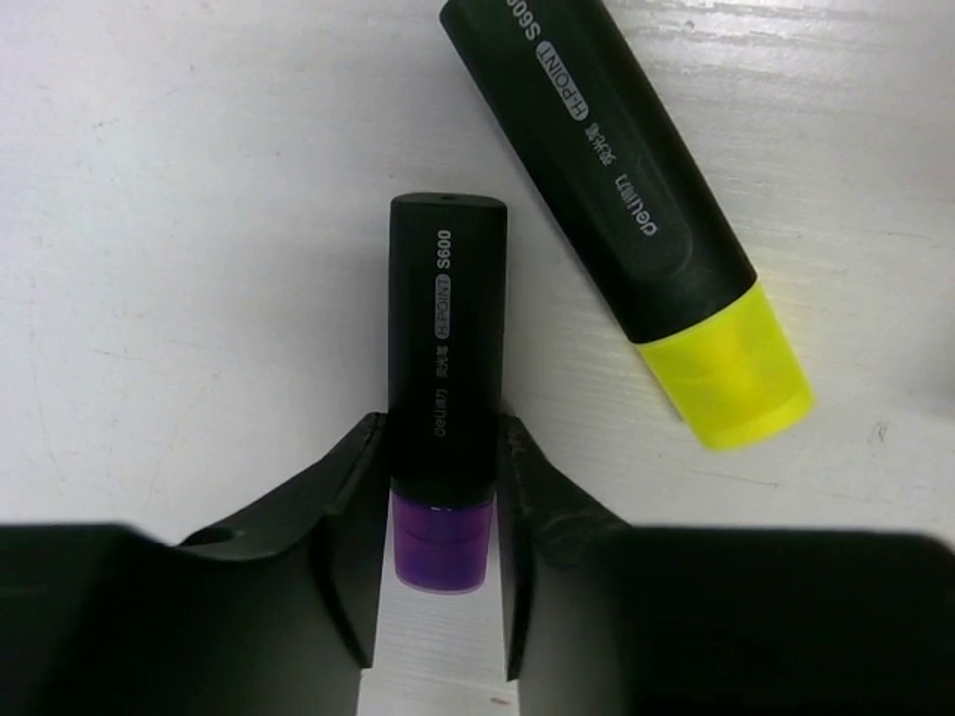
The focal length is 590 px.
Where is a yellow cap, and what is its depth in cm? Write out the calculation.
Position in the image: (731, 373)
Edge pixels: (677, 406), (789, 346)
Size in pixels = sqrt((789 - 677)^2 + (406 - 346)^2) = 127 px
Actual size: about 2.5 cm
Distance = focal length * actual size / size in pixels = 590 * 2.5 / 127 = 11.6 cm
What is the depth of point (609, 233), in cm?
10.8
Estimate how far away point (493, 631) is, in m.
0.190
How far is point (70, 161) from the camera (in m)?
0.133
